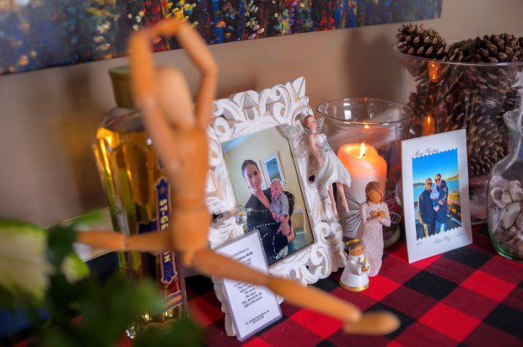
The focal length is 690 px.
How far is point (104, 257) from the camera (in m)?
0.824
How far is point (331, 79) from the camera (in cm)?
101.0
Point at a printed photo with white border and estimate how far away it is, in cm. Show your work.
Pixel: (435, 194)
Endpoints: (434, 254), (437, 135)
Size in the image = sqrt((437 - 434)^2 + (254 - 135)^2) = 119 px
Actual size: about 16.1 cm
Distance = focal length * actual size / size in the image = 690 * 16.1 / 119 = 93.4 cm
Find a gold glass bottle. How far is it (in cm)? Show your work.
Pixel: (138, 198)
Endpoints: (110, 69), (166, 322)
Size in the image = sqrt((166 - 110)^2 + (322 - 69)^2) = 259 px
Actual size: about 27.7 cm
Distance = focal length * actual size / size in the image = 690 * 27.7 / 259 = 73.8 cm
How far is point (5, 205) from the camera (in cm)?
76.5
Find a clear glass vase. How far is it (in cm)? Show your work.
Pixel: (374, 152)
Endpoints: (361, 98), (385, 246)
Size in the image = sqrt((385 - 361)^2 + (246 - 98)^2) = 150 px
Actual size: about 20.5 cm
Distance = focal length * actual size / size in the image = 690 * 20.5 / 150 = 94.3 cm
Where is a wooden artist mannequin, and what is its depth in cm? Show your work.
Pixel: (192, 171)
Endpoints: (132, 37), (354, 333)
Size in the image = sqrt((354 - 132)^2 + (333 - 37)^2) = 370 px
Actual size: about 32.6 cm
Distance = focal length * actual size / size in the image = 690 * 32.6 / 370 = 60.8 cm
